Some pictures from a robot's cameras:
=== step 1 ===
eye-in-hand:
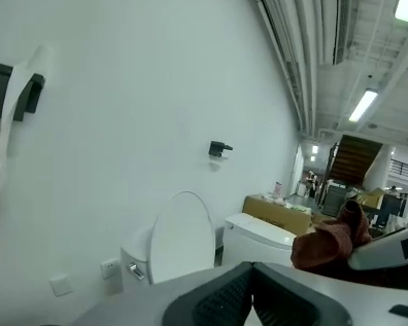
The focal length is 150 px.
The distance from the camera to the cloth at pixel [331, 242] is 9.9 cm.
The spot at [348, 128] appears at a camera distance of 292.6 cm.
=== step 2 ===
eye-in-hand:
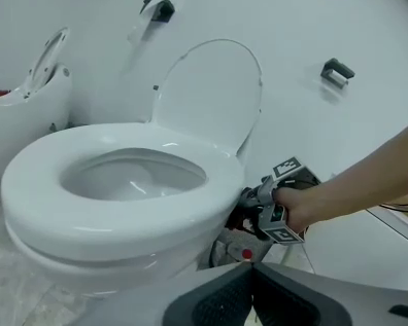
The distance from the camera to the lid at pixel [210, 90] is 54.4 cm.
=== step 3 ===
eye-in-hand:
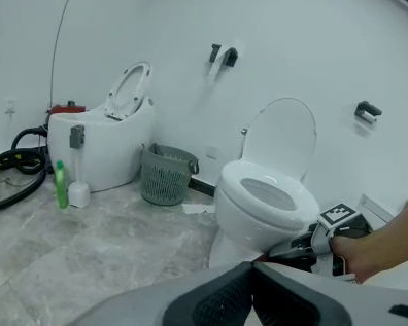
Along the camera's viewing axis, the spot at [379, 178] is 72.7 cm out.
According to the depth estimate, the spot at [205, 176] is 128.3 cm from the camera.
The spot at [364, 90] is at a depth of 73.7 cm.
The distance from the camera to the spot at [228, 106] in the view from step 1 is 124.3 cm.
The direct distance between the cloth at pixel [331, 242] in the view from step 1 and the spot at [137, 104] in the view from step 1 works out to 81.6 cm.
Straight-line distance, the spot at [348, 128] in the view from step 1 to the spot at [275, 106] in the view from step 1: 276.3 cm.
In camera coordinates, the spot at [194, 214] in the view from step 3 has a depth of 96.6 cm.
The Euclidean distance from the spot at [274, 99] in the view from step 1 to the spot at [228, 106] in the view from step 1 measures 118.6 cm.
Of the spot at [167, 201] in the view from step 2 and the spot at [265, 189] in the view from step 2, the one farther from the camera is the spot at [265, 189] in the view from step 2.
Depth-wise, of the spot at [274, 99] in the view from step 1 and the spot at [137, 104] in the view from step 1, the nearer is the spot at [137, 104] in the view from step 1.
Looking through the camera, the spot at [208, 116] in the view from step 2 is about 54.1 cm away.
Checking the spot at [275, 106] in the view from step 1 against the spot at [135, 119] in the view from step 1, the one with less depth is the spot at [135, 119] in the view from step 1.
